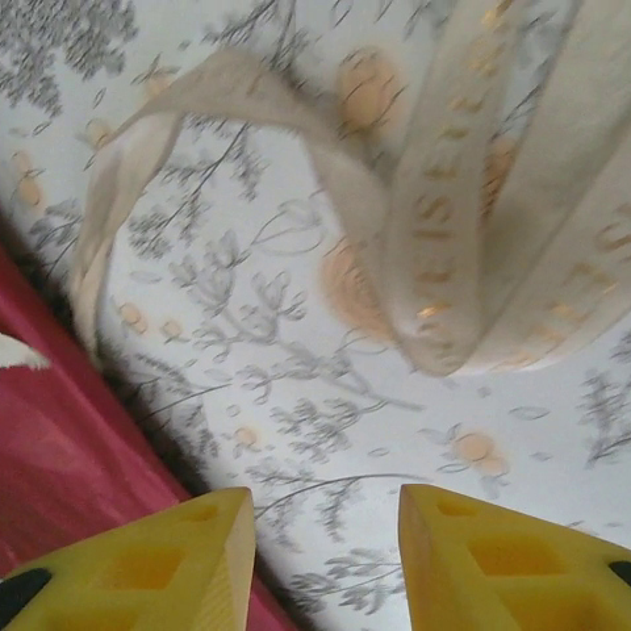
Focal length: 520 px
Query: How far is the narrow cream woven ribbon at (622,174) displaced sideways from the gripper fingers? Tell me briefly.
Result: 0.071 m to the right, approximately.
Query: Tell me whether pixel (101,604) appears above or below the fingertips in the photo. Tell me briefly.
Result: In the photo, pixel (101,604) is below the fingertips.
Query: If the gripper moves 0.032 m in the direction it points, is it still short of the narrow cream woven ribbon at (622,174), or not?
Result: Yes.
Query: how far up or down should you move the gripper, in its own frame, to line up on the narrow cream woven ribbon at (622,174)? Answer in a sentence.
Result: Go 0.051 m up.
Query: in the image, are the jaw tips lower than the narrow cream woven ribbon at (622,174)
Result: Yes.
